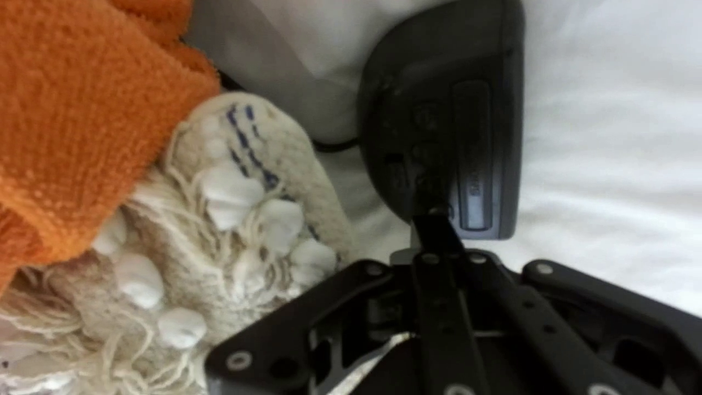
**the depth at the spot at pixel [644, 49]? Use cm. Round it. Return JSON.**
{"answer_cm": 15}

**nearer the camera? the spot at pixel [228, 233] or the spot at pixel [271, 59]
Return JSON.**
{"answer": "spot at pixel [228, 233]"}

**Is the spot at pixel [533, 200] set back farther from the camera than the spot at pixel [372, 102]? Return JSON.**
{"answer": true}

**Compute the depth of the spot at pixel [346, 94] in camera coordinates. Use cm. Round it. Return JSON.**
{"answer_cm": 17}

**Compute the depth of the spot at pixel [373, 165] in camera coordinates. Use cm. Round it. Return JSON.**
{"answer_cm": 16}

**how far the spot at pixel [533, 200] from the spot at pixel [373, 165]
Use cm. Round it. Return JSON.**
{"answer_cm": 9}

